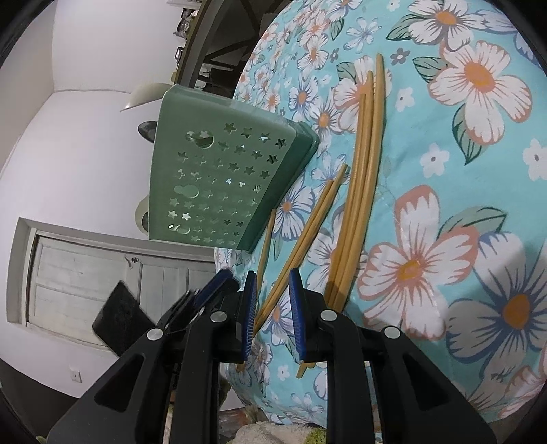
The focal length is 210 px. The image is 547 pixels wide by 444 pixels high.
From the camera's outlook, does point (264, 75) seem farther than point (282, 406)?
Yes

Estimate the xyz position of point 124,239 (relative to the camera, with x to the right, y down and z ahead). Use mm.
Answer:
(-1064, 104, 1261)

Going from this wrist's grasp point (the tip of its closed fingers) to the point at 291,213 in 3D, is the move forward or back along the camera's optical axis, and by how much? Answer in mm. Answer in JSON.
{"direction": "forward", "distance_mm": 72}

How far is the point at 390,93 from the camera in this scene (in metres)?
0.103

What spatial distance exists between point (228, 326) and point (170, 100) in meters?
0.158

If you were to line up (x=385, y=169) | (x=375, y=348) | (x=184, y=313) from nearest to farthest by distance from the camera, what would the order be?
(x=375, y=348) < (x=385, y=169) < (x=184, y=313)

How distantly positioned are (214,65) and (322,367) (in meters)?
2.115

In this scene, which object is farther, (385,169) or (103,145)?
(103,145)

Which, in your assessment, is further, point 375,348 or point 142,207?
point 142,207

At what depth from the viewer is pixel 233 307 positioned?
85 millimetres

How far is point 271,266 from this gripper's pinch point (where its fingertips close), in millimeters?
94

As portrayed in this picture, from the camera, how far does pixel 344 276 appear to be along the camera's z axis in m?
0.126

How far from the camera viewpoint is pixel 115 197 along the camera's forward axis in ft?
4.179

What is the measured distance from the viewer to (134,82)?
60.17 inches

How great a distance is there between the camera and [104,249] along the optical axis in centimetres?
130.8

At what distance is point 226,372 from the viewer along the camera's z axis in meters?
0.318

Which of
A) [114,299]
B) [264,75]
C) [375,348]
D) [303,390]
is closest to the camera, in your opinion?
[375,348]

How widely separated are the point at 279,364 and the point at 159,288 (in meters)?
1.592

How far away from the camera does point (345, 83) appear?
0.473 ft

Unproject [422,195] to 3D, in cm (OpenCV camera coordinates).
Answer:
(7.8, -1.5, 8.7)

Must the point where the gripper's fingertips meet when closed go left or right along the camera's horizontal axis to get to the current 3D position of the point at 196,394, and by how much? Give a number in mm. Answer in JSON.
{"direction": "left", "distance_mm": 21}

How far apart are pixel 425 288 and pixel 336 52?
0.216 metres

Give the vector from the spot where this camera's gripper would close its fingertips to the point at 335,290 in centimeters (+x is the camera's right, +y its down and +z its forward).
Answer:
(4.3, 0.7, 0.4)

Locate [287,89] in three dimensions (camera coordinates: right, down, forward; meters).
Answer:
(0.022, -0.183, 0.239)

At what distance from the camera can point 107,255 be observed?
1.303 meters

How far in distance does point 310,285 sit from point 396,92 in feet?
0.513

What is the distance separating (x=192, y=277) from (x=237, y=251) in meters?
1.463
